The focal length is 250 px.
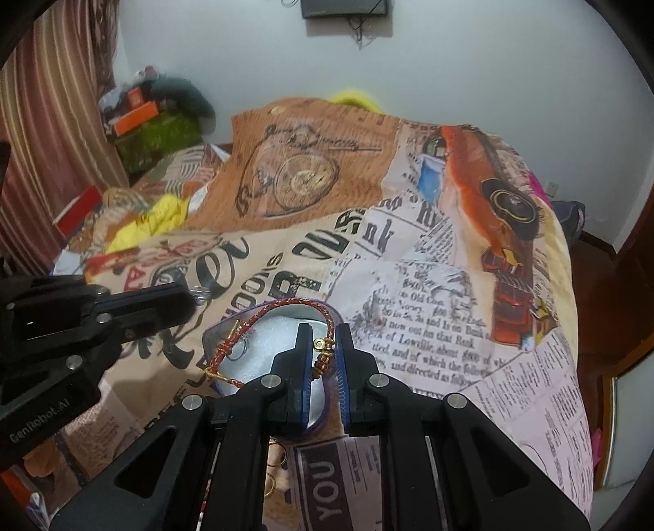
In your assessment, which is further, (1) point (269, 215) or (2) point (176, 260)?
(1) point (269, 215)

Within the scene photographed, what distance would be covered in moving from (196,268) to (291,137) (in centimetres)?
35.4

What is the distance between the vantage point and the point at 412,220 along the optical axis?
0.974 feet

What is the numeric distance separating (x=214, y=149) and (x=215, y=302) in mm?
803

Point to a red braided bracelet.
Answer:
(282, 311)

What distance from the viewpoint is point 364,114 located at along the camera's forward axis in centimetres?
57.8

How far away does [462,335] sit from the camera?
0.581 ft

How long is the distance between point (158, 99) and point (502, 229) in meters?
1.648

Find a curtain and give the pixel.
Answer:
(45, 123)

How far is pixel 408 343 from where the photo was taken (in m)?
0.182

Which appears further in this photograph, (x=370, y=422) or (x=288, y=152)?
(x=288, y=152)

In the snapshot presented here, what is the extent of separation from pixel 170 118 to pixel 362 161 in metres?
1.389

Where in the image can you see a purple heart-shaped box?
(262, 347)

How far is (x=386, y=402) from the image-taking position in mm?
69

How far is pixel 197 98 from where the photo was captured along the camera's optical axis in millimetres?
1121

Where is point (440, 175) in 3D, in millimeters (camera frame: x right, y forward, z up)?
(246, 440, 191)

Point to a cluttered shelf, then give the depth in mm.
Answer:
[151, 123], 1017 mm

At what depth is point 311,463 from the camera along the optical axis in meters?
0.129

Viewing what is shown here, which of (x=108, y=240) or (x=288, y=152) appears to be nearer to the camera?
(x=288, y=152)

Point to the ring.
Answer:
(200, 293)

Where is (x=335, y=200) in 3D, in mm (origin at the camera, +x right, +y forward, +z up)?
(27, 388, 109)

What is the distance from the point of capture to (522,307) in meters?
0.187
